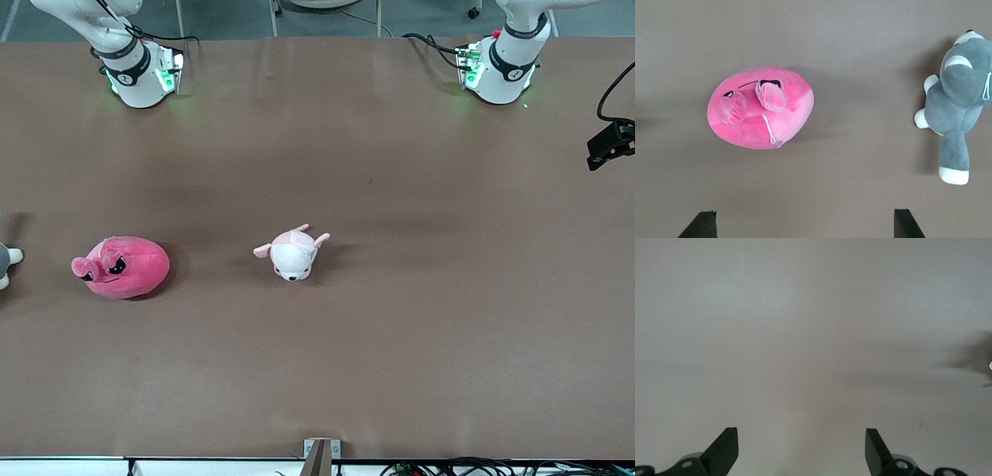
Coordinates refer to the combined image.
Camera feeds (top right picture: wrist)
the pink toy seen at column 762, row 108, width
~17.9 centimetres
Need depth of the husky seen at column 968, row 105 from the camera.
~51.6 centimetres
Along the viewing direction, how far away is the pink toy seen at column 762, row 108?
~46.8 centimetres
